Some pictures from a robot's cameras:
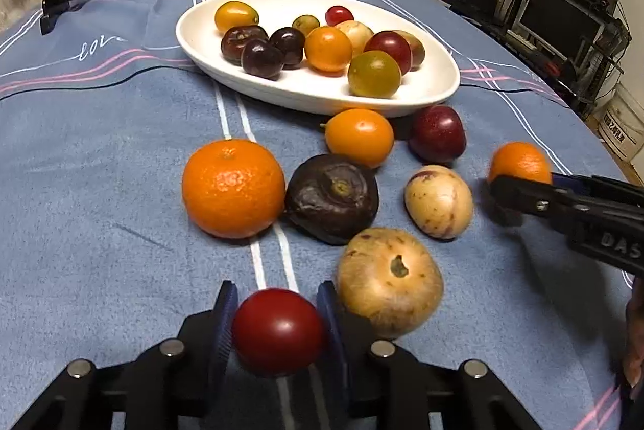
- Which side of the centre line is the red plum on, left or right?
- right
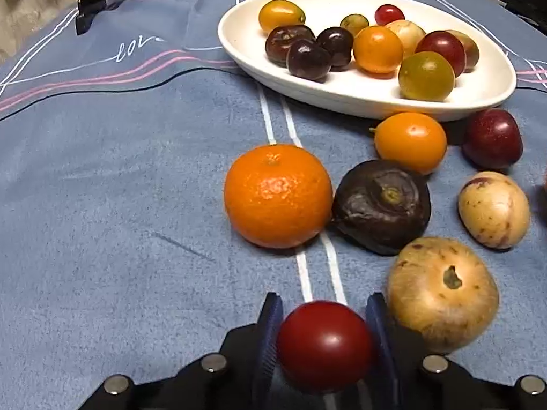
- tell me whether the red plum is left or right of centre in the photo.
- right
